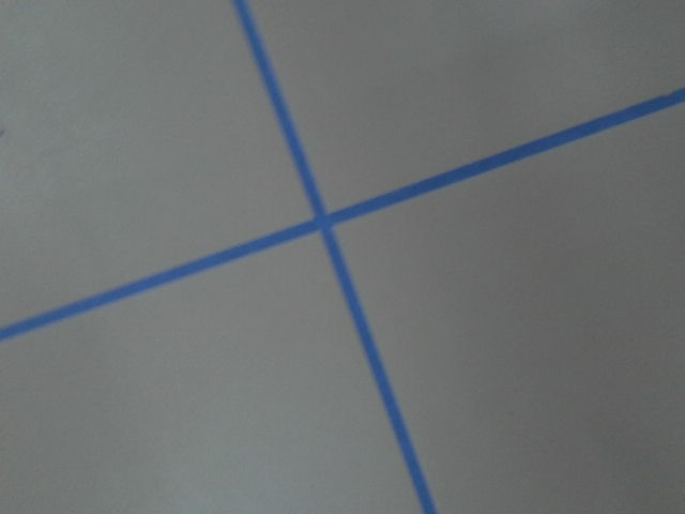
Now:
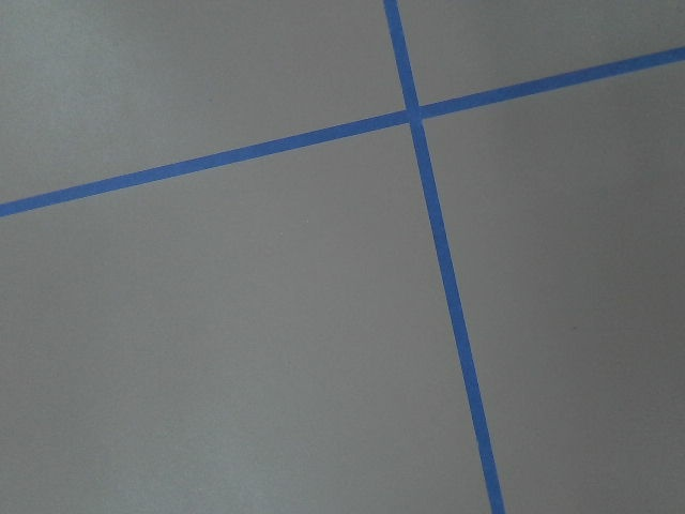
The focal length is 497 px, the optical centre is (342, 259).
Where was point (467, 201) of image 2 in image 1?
[386, 301]
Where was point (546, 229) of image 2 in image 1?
[467, 320]
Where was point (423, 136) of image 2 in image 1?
[335, 242]
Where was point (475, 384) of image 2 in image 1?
[417, 479]
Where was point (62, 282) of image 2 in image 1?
[2, 421]
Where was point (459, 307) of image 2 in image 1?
[392, 405]
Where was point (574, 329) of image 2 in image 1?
[506, 414]
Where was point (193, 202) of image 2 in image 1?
[118, 331]
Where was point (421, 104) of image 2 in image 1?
[328, 212]
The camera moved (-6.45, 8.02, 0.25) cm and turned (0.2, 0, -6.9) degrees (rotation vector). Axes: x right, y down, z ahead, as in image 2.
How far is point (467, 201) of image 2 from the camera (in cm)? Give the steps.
Same point in image 1: (386, 301)
Lens distortion: small
Without the rotation = (386, 301) rotated by (-0.2, 0, 6.9) degrees = (381, 308)
Disparity in y = 308 - 201 = 107 px
Pixels from centre = 308 - 259 = 49 px
Depth = (focal length · move down - pixels from centre · move ahead) / disparity = (497 · 8.02 - 49 · 0.25) / 107 = (3985.94 - 12.25) / 107 = 3973.69 / 107 = 37.1 cm
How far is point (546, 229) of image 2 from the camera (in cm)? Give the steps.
Same point in image 1: (467, 320)
Lens distortion: small
Without the rotation = (467, 320) rotated by (-0.2, 0, 6.9) degrees = (459, 336)
Disparity in y = 336 - 229 = 107 px
Pixels from centre = 336 - 259 = 77 px
Depth = (focal length · move down - pixels from centre · move ahead) / disparity = (497 · 8.02 - 77 · 0.25) / 107 = (3985.94 - 19.25) / 107 = 3966.69 / 107 = 37.1 cm
